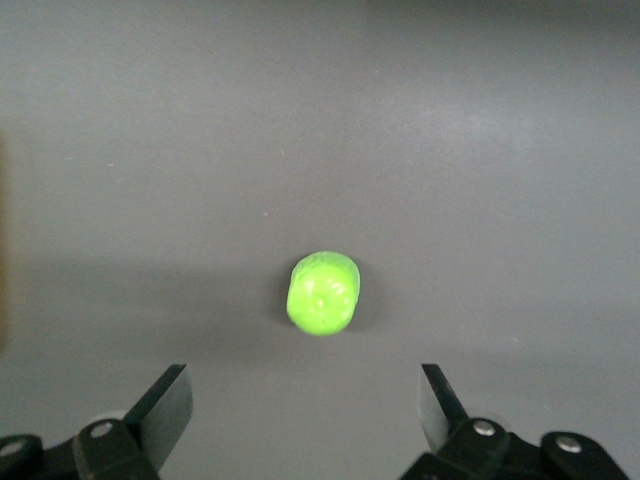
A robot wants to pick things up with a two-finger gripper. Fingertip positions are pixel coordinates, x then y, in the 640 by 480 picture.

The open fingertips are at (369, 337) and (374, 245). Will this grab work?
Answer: No

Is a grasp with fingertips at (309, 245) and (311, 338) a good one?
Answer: Yes

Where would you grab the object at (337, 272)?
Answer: [[279, 283], [365, 300]]

